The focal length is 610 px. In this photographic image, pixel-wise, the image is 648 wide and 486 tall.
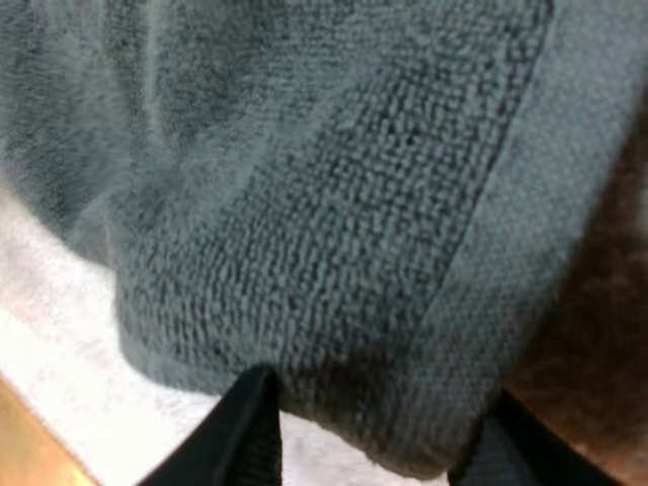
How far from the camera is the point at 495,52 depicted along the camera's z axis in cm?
9.6

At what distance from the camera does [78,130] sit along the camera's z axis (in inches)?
7.36

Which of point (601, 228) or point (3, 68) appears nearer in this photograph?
point (601, 228)

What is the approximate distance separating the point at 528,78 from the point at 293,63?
0.055 metres

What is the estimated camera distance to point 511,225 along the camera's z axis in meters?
0.096

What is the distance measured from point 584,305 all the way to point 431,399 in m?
0.030

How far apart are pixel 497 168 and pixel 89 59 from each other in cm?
13.0

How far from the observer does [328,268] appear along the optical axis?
4.13 inches

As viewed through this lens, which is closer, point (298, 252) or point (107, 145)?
point (298, 252)

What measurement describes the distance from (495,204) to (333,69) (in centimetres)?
4.6

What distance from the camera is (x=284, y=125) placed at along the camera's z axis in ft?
0.423

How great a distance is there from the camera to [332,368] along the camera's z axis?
104 millimetres

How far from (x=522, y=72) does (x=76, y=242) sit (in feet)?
0.499

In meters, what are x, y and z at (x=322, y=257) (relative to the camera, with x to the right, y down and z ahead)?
(-0.001, 0.001, 0.106)

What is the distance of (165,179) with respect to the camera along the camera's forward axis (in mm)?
160

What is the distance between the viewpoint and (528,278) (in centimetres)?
9.7

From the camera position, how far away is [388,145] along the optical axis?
104 millimetres

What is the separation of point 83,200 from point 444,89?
13.1cm

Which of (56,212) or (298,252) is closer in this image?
(298,252)

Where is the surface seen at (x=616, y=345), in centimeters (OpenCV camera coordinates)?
(4.5, 1.5, 9.9)

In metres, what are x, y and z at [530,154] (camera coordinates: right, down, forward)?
(0.031, -0.015, 0.096)
